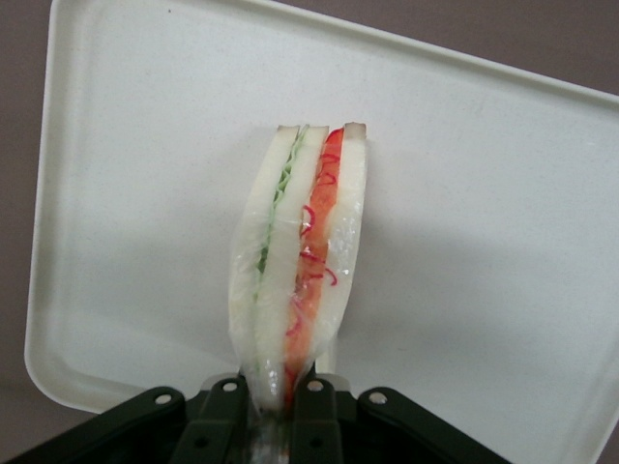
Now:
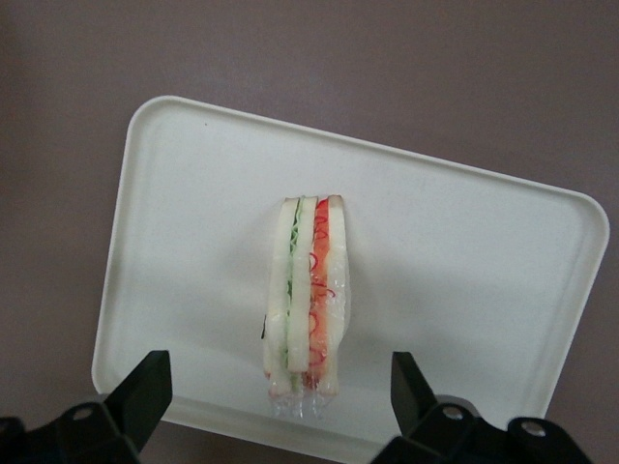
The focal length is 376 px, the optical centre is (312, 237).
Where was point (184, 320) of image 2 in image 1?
[146, 291]
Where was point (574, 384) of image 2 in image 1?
out of view
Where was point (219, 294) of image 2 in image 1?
[192, 257]
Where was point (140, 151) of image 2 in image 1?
[74, 50]
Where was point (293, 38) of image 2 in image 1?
out of view
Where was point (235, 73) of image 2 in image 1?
out of view
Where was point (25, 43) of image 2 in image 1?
out of view
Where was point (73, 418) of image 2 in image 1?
on the gripper
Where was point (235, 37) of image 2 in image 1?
out of view
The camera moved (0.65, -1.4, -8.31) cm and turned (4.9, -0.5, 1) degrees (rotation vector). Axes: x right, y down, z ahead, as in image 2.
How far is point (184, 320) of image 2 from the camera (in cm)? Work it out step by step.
Match in image 1: (146, 291)
Lens distortion: small
With the camera's turn undone = (146, 291) rotated by (-4.9, 0.5, -1) degrees = (148, 327)
Shift in x = 148 − 184 = -36 px
Pixels from centre = 148 − 312 = -164 px
Depth = (focal length × move right − pixels from centre × move ahead) / shift = (376 × 0.65 − (-164) × (-8.31)) / (-36) = (244.4 − 1362.84) / (-36) = -1118.44 / (-36) = 31.1 cm
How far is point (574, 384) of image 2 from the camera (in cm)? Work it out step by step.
Match in image 1: out of view, so can't triangulate
Depth by eye ≈ 31.0 cm
